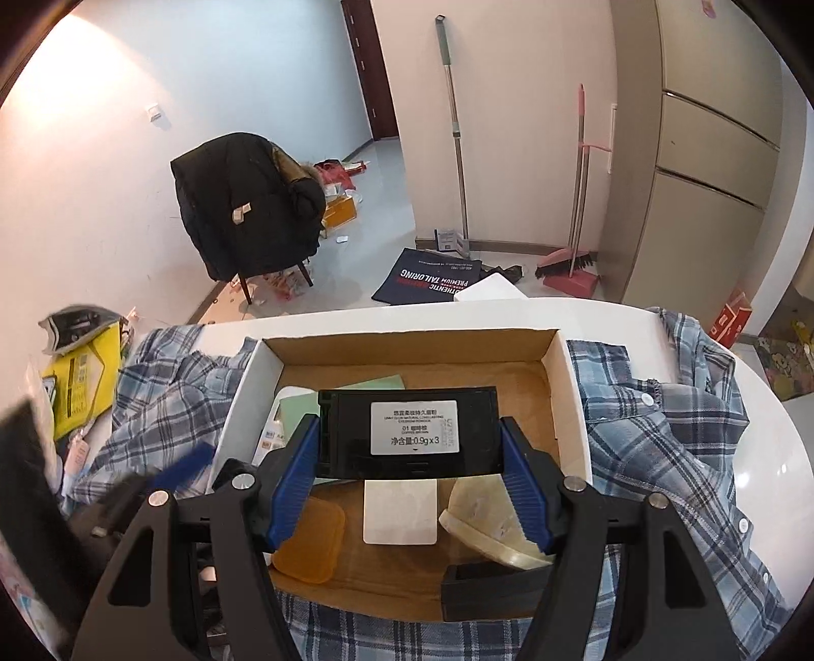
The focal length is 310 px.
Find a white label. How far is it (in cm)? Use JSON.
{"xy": [402, 427], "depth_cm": 10.6}
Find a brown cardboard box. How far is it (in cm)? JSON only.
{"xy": [382, 581], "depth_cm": 15.3}
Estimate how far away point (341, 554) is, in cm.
16.7
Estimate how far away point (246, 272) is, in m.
1.276
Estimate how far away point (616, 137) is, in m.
0.838
